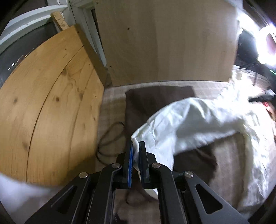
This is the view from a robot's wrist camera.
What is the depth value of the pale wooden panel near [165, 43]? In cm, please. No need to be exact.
Maybe 25 centimeters.
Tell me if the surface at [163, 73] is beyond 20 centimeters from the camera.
Yep
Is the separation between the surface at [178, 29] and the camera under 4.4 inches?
Nope
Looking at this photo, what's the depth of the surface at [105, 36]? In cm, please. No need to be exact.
Around 22 centimeters.
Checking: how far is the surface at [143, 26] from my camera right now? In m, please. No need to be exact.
It's 0.21 meters away.
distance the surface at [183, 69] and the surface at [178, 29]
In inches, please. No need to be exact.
roughly 5 inches
